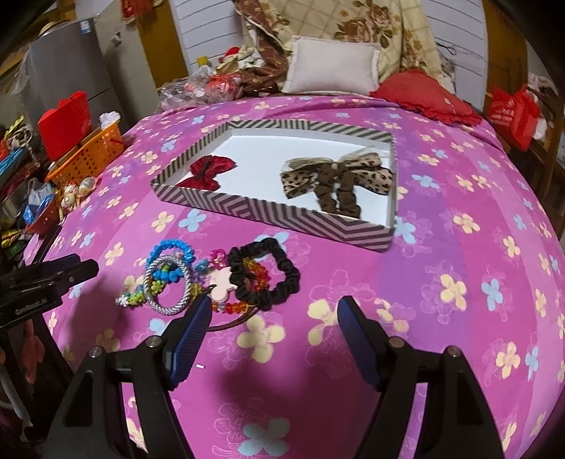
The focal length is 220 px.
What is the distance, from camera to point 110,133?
49.1cm

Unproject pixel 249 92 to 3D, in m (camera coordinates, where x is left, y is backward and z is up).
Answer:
(0.104, -0.808, 0.677)

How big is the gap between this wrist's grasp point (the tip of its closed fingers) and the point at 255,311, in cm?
5.2

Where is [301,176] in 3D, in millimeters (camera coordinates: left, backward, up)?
(-37, -269, 85)

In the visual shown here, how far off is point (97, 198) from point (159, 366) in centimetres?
52.1

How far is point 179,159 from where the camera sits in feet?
1.061

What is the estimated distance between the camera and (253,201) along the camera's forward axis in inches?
8.36

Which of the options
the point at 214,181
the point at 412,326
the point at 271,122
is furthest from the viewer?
the point at 271,122

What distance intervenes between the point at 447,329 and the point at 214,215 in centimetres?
28.1

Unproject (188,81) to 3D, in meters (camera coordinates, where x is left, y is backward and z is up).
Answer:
(0.425, -0.812, 0.810)

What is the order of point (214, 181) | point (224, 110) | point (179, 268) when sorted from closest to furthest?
point (179, 268), point (214, 181), point (224, 110)

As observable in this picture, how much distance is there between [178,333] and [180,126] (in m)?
0.694

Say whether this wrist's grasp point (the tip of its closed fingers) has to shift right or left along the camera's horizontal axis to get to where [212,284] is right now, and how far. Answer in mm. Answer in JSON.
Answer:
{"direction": "left", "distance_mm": 59}

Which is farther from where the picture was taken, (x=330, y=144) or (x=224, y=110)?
(x=224, y=110)

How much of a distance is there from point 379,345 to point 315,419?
0.314ft

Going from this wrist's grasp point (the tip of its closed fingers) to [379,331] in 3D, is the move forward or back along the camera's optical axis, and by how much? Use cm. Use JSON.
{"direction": "back", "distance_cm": 5.1}

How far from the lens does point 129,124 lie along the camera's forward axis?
54.75 inches

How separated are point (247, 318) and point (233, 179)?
0.210 m

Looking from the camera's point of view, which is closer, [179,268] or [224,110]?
[179,268]

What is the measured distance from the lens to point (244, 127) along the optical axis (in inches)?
15.49

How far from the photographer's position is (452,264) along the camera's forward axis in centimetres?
16.6

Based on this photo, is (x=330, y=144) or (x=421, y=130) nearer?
(x=330, y=144)

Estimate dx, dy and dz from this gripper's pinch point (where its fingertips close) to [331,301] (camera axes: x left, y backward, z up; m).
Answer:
(-0.048, -0.042, -0.013)

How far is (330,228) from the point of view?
196 millimetres

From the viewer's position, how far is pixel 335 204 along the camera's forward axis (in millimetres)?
217

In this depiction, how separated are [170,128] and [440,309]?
80.1 centimetres

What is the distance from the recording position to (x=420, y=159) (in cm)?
28.9
